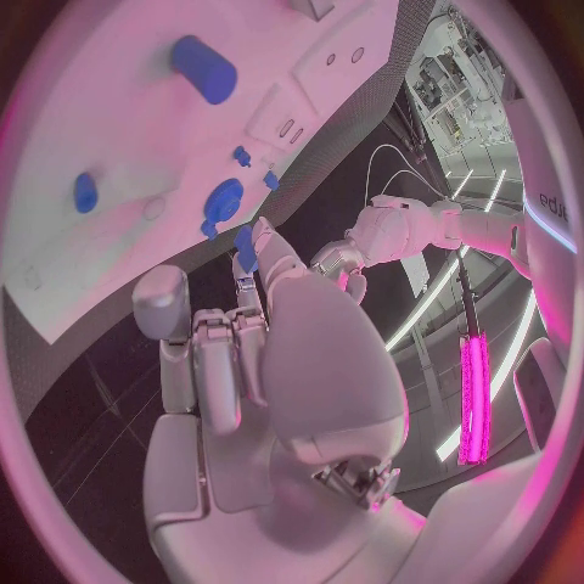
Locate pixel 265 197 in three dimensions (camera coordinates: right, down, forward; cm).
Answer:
(-4.5, -16.5, 33.5)

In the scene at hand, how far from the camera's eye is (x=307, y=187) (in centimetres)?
54.7

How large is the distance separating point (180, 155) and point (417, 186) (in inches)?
37.07

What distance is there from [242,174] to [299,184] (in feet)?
0.962

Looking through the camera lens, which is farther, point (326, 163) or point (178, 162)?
point (326, 163)

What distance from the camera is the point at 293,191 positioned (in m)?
0.466

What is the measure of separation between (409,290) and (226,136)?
4.386 feet

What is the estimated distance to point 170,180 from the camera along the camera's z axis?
10.5 centimetres

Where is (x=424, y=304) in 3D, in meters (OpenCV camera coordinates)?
(2.041, 0.155, 1.933)

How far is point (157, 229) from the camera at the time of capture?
137 millimetres

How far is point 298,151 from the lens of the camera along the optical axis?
10.35 inches

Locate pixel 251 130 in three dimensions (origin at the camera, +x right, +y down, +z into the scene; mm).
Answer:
(-35, -129, 132)

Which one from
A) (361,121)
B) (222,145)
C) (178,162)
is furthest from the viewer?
(361,121)

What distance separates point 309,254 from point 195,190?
3.000 ft

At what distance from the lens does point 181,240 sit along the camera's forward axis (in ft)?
0.645

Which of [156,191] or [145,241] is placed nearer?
[156,191]

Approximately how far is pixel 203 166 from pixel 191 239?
0.113 m

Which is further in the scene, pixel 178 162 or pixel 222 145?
pixel 222 145

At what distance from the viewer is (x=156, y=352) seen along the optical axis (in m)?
0.576

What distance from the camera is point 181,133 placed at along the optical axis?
81mm

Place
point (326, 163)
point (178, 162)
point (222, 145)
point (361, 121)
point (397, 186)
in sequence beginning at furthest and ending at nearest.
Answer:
point (397, 186) → point (326, 163) → point (361, 121) → point (222, 145) → point (178, 162)

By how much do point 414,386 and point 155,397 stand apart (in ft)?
10.564

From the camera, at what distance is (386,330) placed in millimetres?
1093
